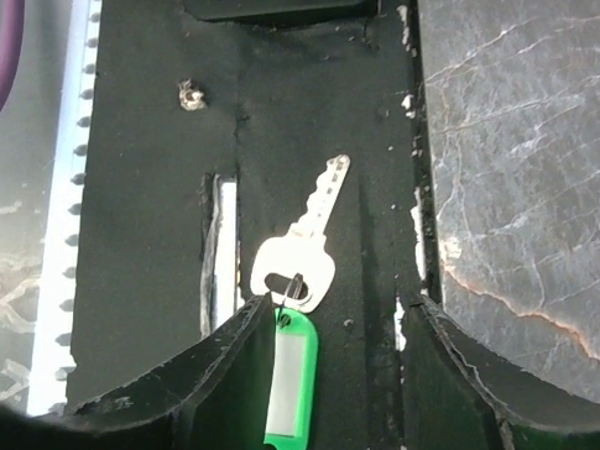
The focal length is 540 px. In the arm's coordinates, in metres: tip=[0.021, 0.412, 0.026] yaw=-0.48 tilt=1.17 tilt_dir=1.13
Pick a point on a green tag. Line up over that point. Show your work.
Green tag: pixel (287, 428)
Going straight down, the gripper lands at: (344, 314)
Error right in the image ≈ -0.016 m
Error up in the image ≈ -0.033 m
Image right, in the arm's axes = (cos(yaw), sin(yaw)) = (cos(-0.48), sin(-0.48)) = (0.887, -0.462)
Image up, in the arm's axes = (-sin(yaw), cos(yaw)) = (0.462, 0.887)
Move = error right × image right + error up × image up = -0.016 × (0.887, -0.462) + (-0.033) × (0.462, 0.887) = (-0.029, -0.022) m
Goal = tip + move = (0.021, 0.412) + (-0.029, -0.022) = (-0.008, 0.390) m
Length of the move = √((-0.029)² + (-0.022)²) = 0.036 m
Lined up before moving (within 0.02 m)? 0.036 ≥ 0.02, so no
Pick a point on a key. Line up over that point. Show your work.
Key: pixel (291, 255)
Going straight down, the gripper lands at: (344, 314)
Error right in the image ≈ -0.017 m
Error up in the image ≈ 0.018 m
Image right, in the arm's axes = (cos(yaw), sin(yaw)) = (cos(-0.48), sin(-0.48)) = (0.887, -0.462)
Image up, in the arm's axes = (-sin(yaw), cos(yaw)) = (0.462, 0.887)
Move = error right × image right + error up × image up = -0.017 × (0.887, -0.462) + 0.018 × (0.462, 0.887) = (-0.007, 0.024) m
Goal = tip + move = (0.021, 0.412) + (-0.007, 0.024) = (0.014, 0.436) m
Length of the move = √((-0.007)² + 0.024²) = 0.025 m
Lined up before moving (within 0.02 m)? 0.025 ≥ 0.02, so no
